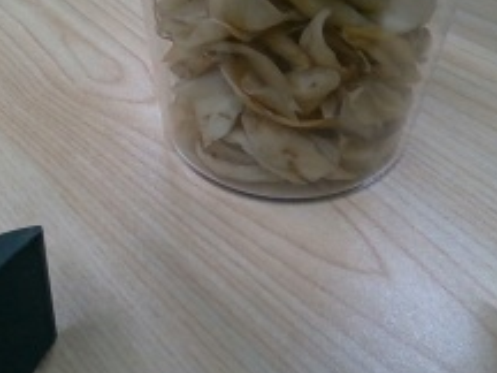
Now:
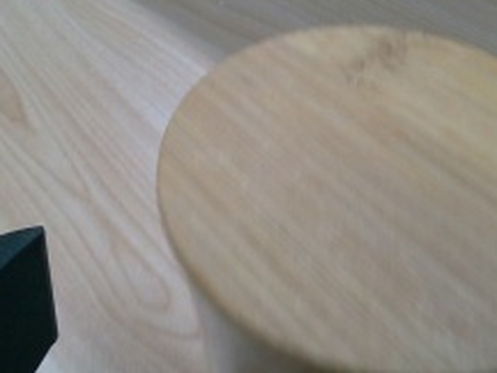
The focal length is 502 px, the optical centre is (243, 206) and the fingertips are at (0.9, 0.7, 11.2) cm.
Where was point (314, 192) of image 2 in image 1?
out of view
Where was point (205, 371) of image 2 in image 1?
[161, 128]
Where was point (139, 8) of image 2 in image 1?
out of view
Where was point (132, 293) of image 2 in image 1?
[81, 71]
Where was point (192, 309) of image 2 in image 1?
[147, 80]
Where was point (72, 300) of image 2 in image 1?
[15, 78]
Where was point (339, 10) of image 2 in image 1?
out of view
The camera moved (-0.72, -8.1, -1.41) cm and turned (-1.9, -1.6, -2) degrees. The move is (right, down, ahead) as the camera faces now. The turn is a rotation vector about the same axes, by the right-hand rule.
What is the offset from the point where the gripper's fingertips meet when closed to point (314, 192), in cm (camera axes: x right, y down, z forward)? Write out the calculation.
Match in image 1: out of view, so can't triangulate
Depth: about 8.9 cm
Right of the camera = (x - centre x) * depth / focal length = (314 - 243) * 8.9 / 502 = 1.3 cm
Down from the camera = (y - centre y) * depth / focal length = (192 - 206) * 8.9 / 502 = -0.2 cm
Offset = (right, down, depth) - fingertips = (1.3, -0.2, 8.9) - (0.9, 0.7, 11.2) = (0.4, -0.9, -2.3) cm
If I closed now, would that point be between the fingertips? maybe
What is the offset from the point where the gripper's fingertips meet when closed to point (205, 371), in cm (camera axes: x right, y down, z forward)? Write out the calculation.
Match in image 1: (161, 128)
Lens distortion: small
Without the rotation = (161, 128) rotated by (1.9, 1.6, 2) degrees = (178, 109)
Shift in y = 109 - 371 = -262 px
Pixels from centre = 109 - 206 = -97 px
Depth = (focal length * move down - pixels from centre * move ahead) / shift = (502 * (-8.1) - (-97) * (-1.41)) / (-262) = (-4066.2 - 136.77) / (-262) = -4202.97 / (-262) = 16.0 cm
Right of the camera = (x - centre x) * depth / focal length = (205 - 243) * 16.0 / 502 = -1.2 cm
Down from the camera = (y - centre y) * depth / focal length = (371 - 206) * 16.0 / 502 = 5.3 cm
Offset = (right, down, depth) - fingertips = (-1.2, 5.3, 16.0) - (0.9, 0.7, 11.2) = (-2.1, 4.6, 4.8) cm
If I closed now, would that point be between the fingertips? no
